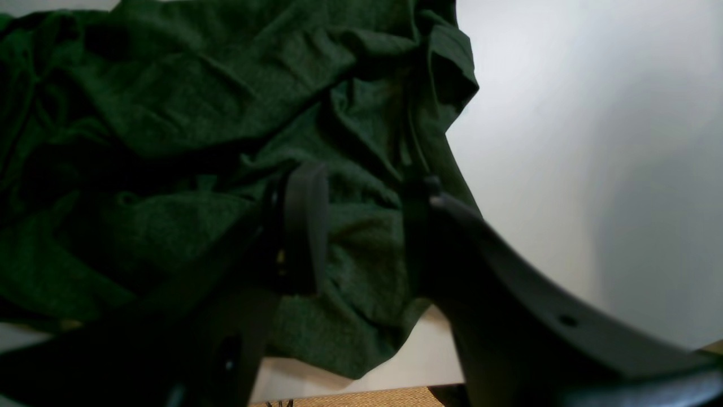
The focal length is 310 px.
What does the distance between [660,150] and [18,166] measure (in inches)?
16.89

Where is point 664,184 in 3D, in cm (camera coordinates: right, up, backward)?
(23.2, 1.5, -23.5)

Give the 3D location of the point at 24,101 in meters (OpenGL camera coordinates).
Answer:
(-0.191, 0.058, -0.171)

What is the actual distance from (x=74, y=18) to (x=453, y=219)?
0.246 metres

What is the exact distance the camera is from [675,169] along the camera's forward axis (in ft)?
0.780

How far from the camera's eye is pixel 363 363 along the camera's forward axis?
0.614 feet

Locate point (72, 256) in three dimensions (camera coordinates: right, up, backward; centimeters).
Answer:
(-14.5, -2.6, -15.3)

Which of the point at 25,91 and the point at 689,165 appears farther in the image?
the point at 689,165

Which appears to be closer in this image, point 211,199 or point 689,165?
point 211,199

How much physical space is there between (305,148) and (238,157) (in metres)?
0.040

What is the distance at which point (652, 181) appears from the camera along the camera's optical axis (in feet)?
0.766

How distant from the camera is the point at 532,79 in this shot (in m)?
0.226

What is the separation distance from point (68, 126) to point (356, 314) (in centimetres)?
19.6

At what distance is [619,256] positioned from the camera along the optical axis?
0.223 metres

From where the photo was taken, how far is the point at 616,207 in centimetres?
22.7

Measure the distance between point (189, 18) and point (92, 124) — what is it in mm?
86

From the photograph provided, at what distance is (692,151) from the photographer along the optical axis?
24.2cm

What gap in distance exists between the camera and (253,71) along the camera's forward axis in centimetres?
18.6

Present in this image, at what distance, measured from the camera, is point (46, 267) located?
152 millimetres

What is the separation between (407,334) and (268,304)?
0.124m
